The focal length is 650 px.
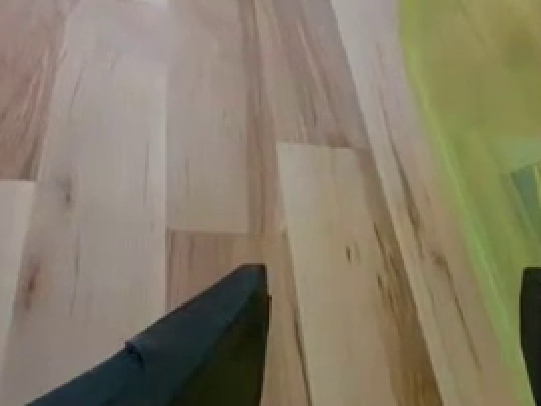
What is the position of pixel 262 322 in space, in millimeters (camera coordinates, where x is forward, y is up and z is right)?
(100, -18, -1)

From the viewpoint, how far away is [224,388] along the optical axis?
7.9 cm

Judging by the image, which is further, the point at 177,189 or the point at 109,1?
the point at 109,1

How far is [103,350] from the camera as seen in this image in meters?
0.20

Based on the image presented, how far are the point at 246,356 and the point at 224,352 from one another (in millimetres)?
12

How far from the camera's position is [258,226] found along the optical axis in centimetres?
24.0

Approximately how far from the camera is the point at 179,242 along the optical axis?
229mm

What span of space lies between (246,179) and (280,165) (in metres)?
0.02

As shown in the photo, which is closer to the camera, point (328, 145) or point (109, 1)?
point (328, 145)

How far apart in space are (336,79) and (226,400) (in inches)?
9.73

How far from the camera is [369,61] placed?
32.6 cm

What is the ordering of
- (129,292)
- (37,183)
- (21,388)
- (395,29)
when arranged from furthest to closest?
(395,29) → (37,183) → (129,292) → (21,388)

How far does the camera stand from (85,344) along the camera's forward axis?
0.20 m

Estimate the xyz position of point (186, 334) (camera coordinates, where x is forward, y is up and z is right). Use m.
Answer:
(0.080, -0.016, -0.010)

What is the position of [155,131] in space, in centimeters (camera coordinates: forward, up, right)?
(26.2, 2.8, -4.4)

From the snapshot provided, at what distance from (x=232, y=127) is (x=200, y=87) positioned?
0.088 ft

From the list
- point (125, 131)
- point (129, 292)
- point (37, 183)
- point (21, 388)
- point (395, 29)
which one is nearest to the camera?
point (21, 388)

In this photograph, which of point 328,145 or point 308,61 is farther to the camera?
point 308,61

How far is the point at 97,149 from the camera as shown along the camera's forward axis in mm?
249

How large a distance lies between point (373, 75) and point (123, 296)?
6.79 inches

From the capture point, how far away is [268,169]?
26.1 cm

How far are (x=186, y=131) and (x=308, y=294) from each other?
0.09 metres

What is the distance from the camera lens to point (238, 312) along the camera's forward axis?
8.6cm
